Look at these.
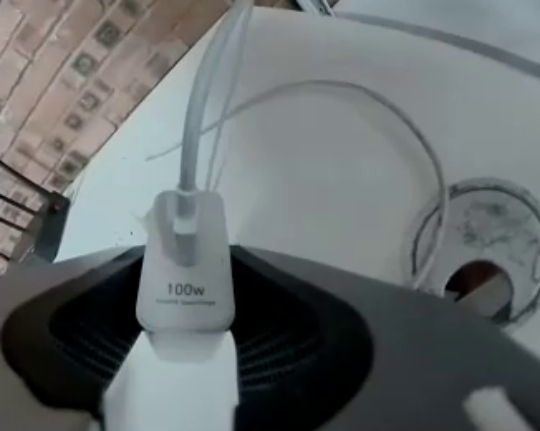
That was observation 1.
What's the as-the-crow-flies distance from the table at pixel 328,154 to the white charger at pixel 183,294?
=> In the real scene, the table at pixel 328,154 and the white charger at pixel 183,294 are separated by 0.116 metres, point to point.
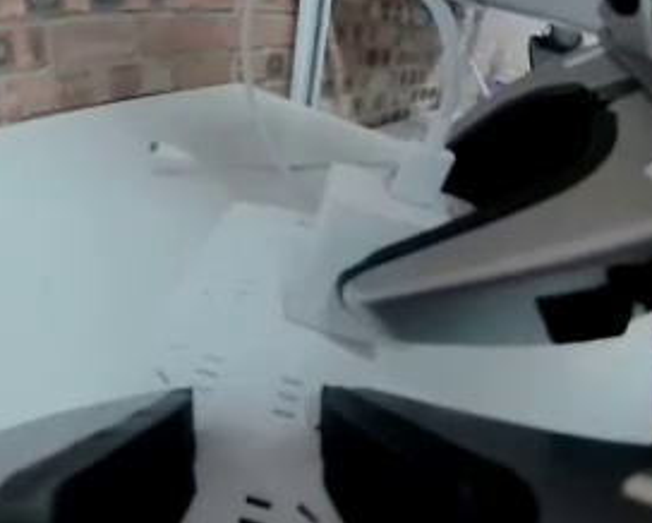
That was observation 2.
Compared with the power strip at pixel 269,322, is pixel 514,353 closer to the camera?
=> no
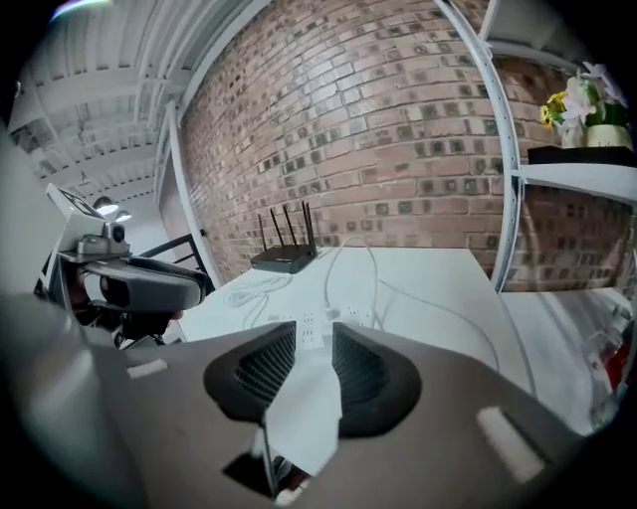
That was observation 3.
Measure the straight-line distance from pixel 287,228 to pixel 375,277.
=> The segment joining pixel 287,228 and pixel 375,277 has a length of 0.542 metres.
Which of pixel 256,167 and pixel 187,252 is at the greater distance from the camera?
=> Measured from the camera, the farther of pixel 256,167 and pixel 187,252 is pixel 187,252.
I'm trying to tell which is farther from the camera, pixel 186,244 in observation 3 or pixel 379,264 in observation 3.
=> Out of pixel 186,244 in observation 3 and pixel 379,264 in observation 3, the one further from the camera is pixel 186,244 in observation 3.
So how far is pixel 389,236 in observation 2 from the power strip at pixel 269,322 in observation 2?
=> The Euclidean distance from pixel 389,236 in observation 2 to the power strip at pixel 269,322 in observation 2 measures 0.066 metres.
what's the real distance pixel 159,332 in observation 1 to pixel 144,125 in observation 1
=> Pixel 144,125 in observation 1 lies at a distance from pixel 159,332 in observation 1 of about 0.380 metres.
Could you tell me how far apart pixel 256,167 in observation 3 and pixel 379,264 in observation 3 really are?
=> Pixel 379,264 in observation 3 lies at a distance from pixel 256,167 in observation 3 of about 0.775 metres.
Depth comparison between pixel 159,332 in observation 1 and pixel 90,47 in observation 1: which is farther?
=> Between pixel 159,332 in observation 1 and pixel 90,47 in observation 1, the one lying at greater depth is pixel 90,47 in observation 1.
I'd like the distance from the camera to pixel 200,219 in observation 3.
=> The depth of pixel 200,219 in observation 3 is 1.466 metres.
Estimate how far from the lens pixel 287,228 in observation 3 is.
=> Seen from the camera, pixel 287,228 in observation 3 lies at a depth of 0.775 metres.
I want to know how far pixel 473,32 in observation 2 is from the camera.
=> The camera is separated from pixel 473,32 in observation 2 by 1.162 metres.
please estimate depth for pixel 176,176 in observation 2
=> The camera is separated from pixel 176,176 in observation 2 by 0.273 metres.
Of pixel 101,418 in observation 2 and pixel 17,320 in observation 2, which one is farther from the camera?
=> Comparing how far pixel 17,320 in observation 2 and pixel 101,418 in observation 2 are from the camera, the farther is pixel 17,320 in observation 2.
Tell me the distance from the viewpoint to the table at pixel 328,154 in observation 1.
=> The image puts the table at pixel 328,154 in observation 1 at a depth of 0.158 metres.
